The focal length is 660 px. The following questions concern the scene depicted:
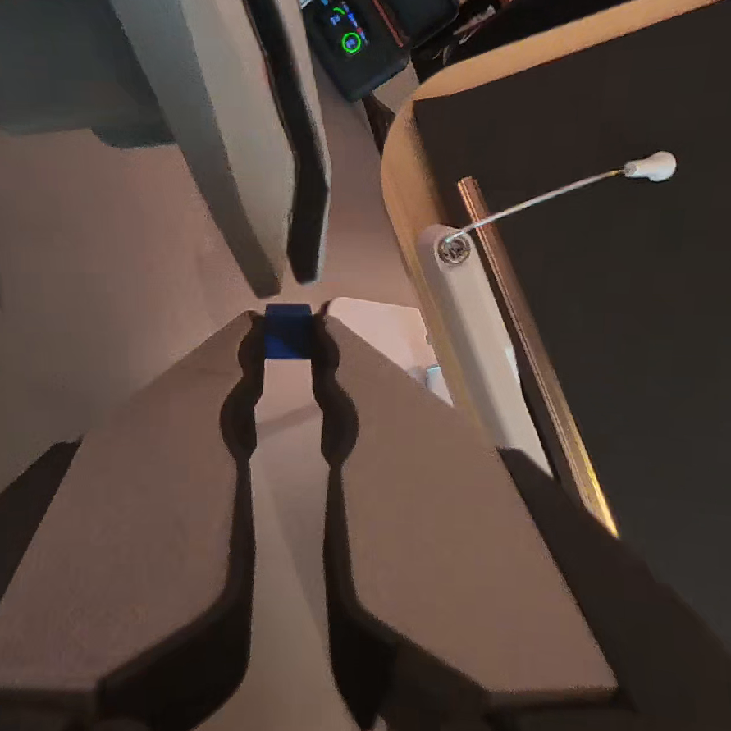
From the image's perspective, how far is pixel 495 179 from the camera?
26.7 cm

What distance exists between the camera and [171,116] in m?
0.117

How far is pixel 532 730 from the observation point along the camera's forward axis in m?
0.062

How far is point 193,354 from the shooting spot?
0.371 ft

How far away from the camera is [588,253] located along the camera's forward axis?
0.866ft

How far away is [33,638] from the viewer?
0.064m

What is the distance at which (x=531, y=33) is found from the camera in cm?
153.1
